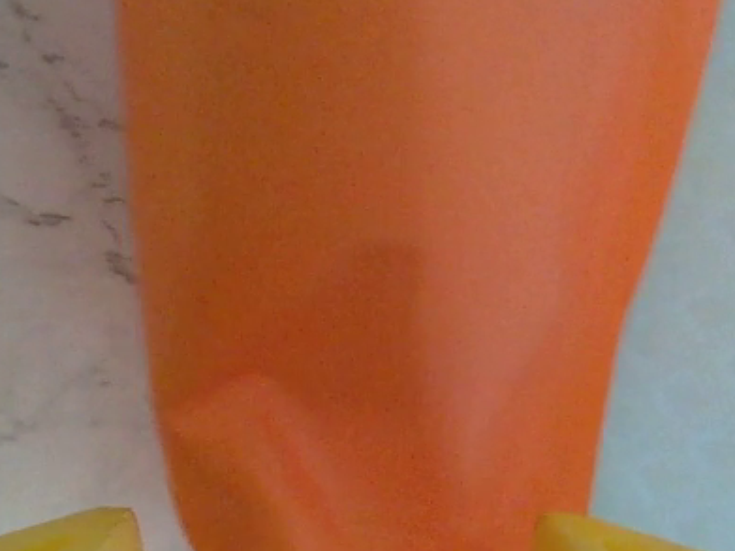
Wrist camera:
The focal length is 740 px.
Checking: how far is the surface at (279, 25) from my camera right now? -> Roughly 117mm.
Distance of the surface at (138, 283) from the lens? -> Roughly 121mm.
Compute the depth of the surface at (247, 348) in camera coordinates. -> Roughly 127mm.
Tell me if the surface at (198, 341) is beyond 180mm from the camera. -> No.
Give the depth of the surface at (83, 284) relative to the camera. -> Roughly 110mm.
